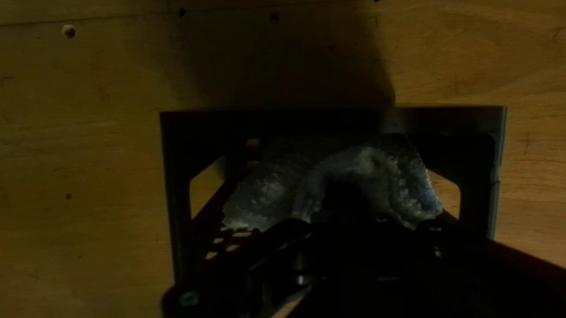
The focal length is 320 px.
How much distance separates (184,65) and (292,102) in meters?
0.089

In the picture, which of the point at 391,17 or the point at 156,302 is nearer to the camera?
the point at 391,17

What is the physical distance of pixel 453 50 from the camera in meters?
0.241

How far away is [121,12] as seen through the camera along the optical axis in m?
0.245

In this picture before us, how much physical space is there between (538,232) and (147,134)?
1.083 ft

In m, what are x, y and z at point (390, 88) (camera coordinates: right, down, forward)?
(0.082, -0.055, 0.249)

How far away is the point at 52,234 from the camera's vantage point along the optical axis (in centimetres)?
28.3

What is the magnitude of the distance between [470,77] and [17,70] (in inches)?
13.84

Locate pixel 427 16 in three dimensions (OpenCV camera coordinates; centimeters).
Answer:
(10.5, -10.6, 23.8)

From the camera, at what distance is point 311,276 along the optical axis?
0.407 ft

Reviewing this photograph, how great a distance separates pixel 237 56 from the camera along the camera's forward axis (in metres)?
0.248

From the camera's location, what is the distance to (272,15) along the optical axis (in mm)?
241

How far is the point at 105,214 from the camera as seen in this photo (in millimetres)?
278

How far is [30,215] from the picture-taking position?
0.280 meters

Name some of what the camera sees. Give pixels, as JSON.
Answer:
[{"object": "grey-white towel", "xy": [265, 194]}]

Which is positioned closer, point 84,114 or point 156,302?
point 84,114

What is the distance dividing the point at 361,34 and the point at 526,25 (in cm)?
11.9

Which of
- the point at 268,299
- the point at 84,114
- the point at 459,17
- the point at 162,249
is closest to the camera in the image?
the point at 268,299
